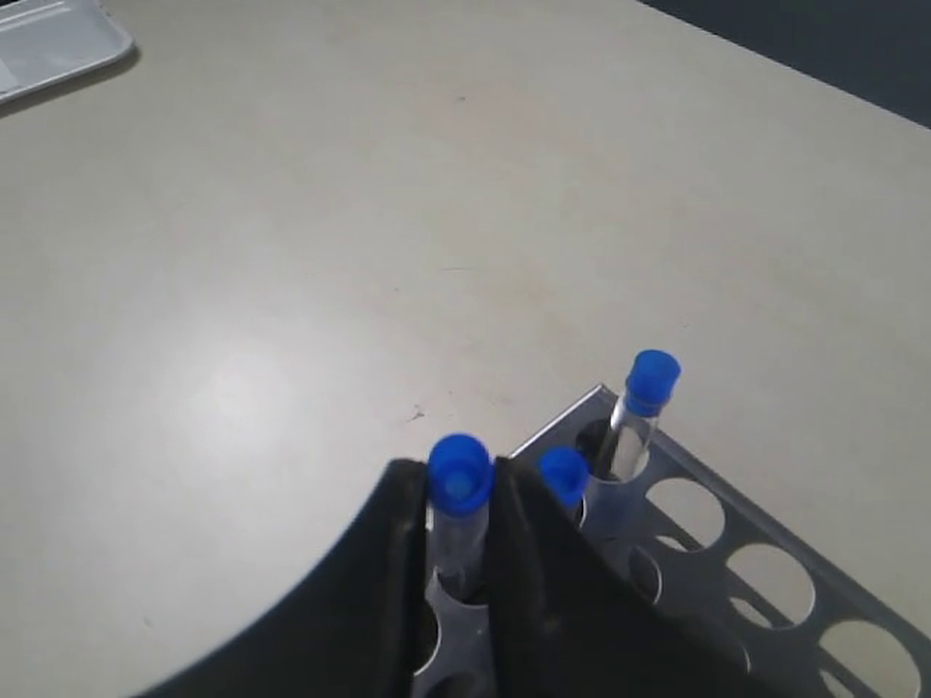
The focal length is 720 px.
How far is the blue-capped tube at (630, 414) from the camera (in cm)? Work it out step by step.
Physical size: about 1.2 cm
Edge pixels: (614, 407), (655, 425)
Size in pixels = sqrt((655 - 614)^2 + (425 - 407)^2) = 45 px
Distance = focal length * physical size / size in pixels = 720 * 1.2 / 45 = 19.2 cm
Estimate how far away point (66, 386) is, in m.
0.36
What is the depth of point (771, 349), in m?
0.34
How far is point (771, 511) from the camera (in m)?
0.28
